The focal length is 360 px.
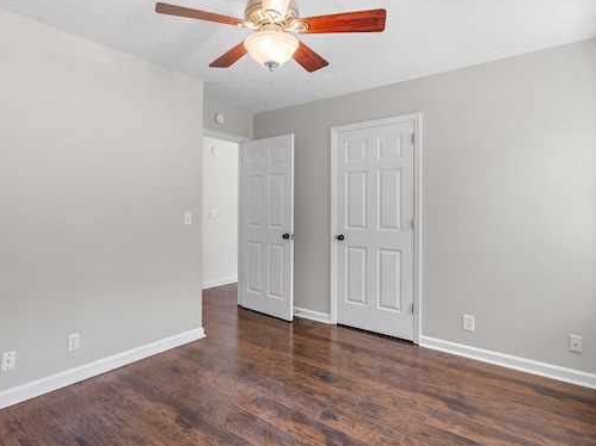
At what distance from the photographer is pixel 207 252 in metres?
5.35

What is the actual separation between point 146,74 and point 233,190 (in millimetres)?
3097

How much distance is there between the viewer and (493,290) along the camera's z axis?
115 inches

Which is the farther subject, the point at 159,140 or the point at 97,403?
the point at 159,140

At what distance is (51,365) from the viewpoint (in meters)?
2.30

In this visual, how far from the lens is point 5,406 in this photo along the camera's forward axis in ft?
6.82

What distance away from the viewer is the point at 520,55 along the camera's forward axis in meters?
2.73

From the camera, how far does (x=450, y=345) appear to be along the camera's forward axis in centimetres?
311

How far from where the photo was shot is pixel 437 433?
203cm

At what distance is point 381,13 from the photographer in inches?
58.1

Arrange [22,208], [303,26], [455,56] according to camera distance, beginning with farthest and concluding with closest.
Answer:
[455,56]
[22,208]
[303,26]

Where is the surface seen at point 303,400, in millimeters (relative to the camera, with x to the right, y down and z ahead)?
(32, 1118, 2306)

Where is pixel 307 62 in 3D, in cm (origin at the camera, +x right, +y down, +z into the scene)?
(5, -87, 192)

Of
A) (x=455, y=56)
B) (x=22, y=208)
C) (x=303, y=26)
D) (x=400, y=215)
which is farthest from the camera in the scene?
(x=400, y=215)

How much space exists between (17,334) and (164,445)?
1180mm

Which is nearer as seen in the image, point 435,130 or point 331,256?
point 435,130

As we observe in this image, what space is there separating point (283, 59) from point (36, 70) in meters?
1.74

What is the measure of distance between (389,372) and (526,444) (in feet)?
3.00

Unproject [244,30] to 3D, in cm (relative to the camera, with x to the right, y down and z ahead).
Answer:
(-35, -126, 228)

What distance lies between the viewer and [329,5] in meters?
1.99

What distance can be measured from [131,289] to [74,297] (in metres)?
0.42

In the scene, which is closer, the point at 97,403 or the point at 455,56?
the point at 97,403

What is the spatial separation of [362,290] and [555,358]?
152cm
